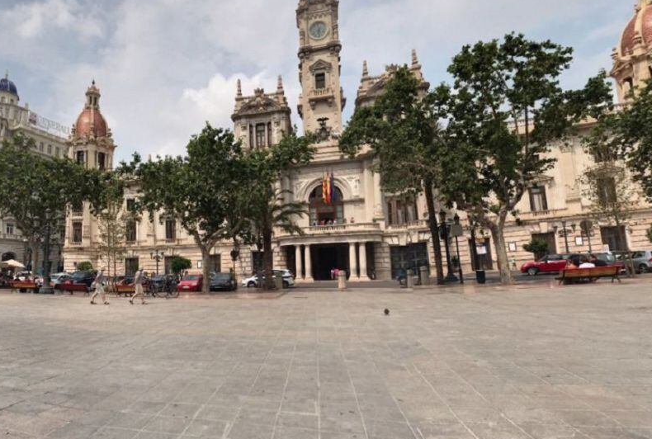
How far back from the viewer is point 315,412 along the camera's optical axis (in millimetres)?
4438

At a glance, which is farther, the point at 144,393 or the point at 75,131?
the point at 75,131

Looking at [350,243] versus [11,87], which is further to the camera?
[11,87]

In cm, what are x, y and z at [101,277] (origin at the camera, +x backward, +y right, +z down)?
(-1817, -1045, 270)

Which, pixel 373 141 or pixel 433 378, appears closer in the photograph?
pixel 433 378

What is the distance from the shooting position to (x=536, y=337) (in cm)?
851

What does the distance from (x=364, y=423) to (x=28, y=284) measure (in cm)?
3144

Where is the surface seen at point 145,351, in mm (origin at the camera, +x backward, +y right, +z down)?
(-7634, -3515, 2563)

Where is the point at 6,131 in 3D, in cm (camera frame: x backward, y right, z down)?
(-6865, -5628, -1545)

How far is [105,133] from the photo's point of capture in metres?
60.9

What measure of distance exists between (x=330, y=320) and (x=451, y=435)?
326 inches

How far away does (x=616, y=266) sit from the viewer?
2134cm

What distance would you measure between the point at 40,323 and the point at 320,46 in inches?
1919

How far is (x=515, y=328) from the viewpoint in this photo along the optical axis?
9.76 metres

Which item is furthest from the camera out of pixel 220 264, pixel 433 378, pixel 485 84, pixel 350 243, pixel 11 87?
pixel 11 87

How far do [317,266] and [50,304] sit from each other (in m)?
31.1

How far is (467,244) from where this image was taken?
42.2m

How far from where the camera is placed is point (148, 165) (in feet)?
88.3

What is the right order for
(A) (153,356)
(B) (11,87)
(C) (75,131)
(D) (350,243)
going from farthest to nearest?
(B) (11,87), (C) (75,131), (D) (350,243), (A) (153,356)

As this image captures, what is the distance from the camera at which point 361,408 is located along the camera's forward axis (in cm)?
460

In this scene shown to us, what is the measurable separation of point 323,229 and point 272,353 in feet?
118

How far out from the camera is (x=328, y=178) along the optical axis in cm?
4634

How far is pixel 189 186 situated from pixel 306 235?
19.7 meters
